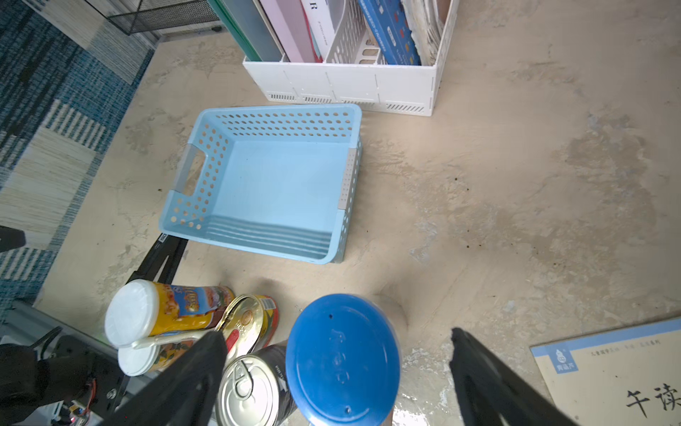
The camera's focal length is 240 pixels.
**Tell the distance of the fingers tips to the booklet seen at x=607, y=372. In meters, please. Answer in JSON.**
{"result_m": 0.334}

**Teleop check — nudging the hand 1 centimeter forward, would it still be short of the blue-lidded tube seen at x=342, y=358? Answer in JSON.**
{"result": true}

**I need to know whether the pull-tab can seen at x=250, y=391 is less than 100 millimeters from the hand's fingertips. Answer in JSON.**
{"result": false}

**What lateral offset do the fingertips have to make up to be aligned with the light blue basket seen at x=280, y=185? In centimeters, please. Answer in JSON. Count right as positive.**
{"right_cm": -10.5}

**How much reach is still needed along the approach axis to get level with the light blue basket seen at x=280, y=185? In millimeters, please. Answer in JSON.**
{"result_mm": 346}

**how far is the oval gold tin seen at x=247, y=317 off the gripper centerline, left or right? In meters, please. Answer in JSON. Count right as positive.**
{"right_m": -0.127}

